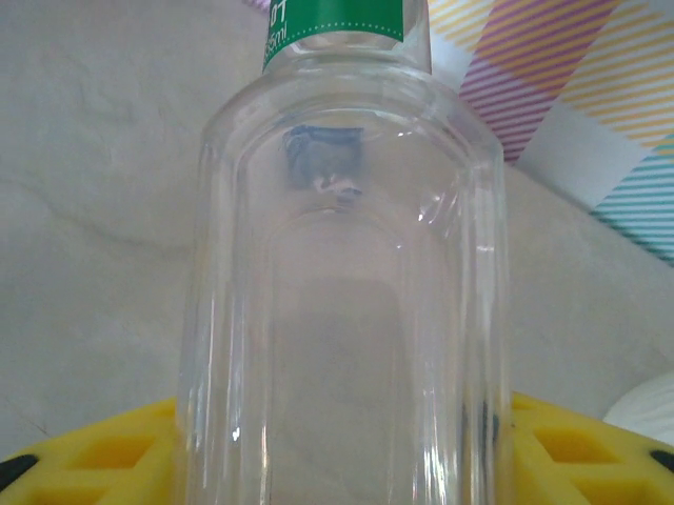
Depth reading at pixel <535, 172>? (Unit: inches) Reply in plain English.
In camera coordinates, pixel <535, 172> has a depth of 16.6 inches.
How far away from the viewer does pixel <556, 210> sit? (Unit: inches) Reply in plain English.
From where the picture was taken, pixel <556, 210> is about 15.8 inches away.
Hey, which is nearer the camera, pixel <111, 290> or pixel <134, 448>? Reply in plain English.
Of pixel <111, 290> and pixel <134, 448>, the shallower in depth is pixel <134, 448>.
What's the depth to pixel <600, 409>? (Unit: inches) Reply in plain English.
In camera coordinates, pixel <600, 409> has a depth of 12.0 inches.
